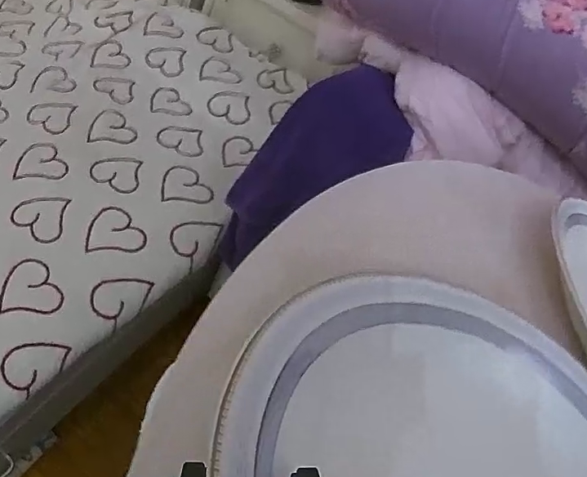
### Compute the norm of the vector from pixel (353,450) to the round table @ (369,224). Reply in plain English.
Looks like 12.8 cm.

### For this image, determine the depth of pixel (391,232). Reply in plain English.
The depth is 25.5 cm.

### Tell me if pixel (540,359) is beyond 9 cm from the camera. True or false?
True

